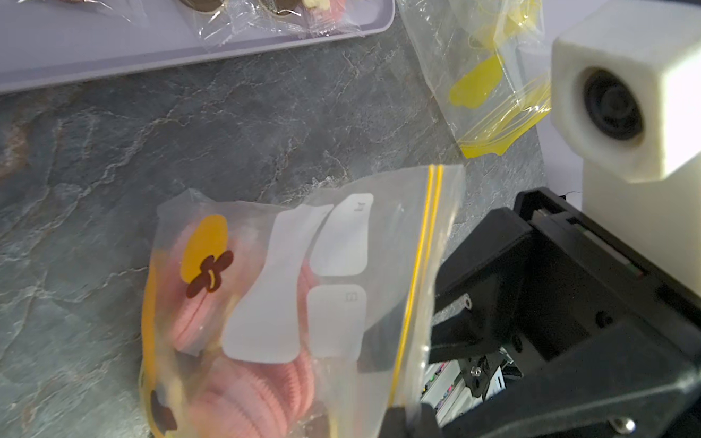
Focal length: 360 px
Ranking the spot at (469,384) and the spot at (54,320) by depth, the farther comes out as the spot at (469,384).
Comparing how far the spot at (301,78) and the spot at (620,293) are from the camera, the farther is the spot at (301,78).
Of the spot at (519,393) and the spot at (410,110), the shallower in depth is the spot at (519,393).
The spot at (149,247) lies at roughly 8.7 in from the camera.
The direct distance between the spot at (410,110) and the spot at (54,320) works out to 12.1 in.
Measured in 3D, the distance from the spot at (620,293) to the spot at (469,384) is 13.5 in.
